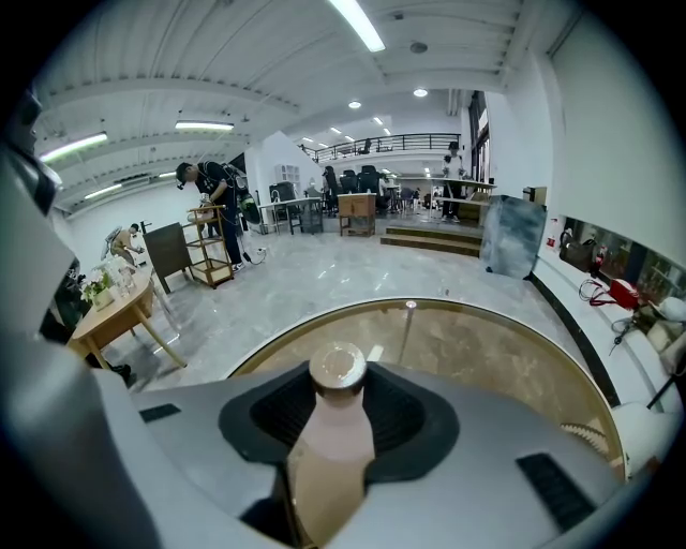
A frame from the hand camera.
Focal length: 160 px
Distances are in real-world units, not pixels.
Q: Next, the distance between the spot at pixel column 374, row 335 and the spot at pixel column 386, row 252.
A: The real-world distance between the spot at pixel column 374, row 335 and the spot at pixel column 386, row 252 is approximately 6.0 feet.
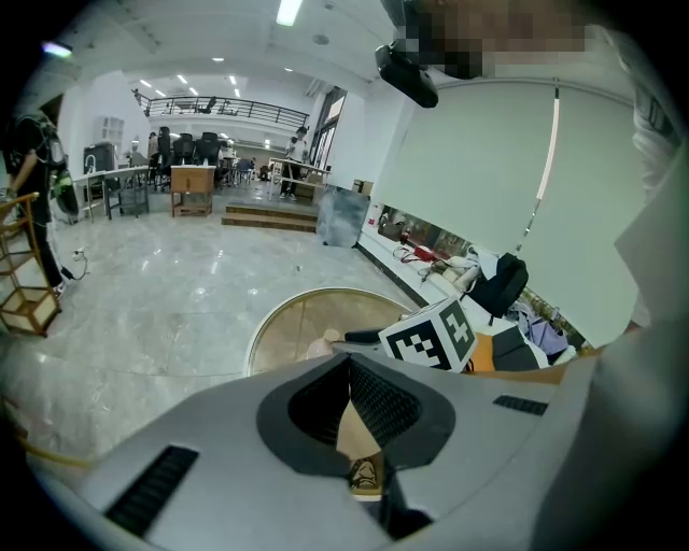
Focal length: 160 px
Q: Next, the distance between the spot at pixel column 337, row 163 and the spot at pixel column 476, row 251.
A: The real-world distance between the spot at pixel column 337, row 163 and the spot at pixel column 476, row 251 is approximately 10.1 feet.
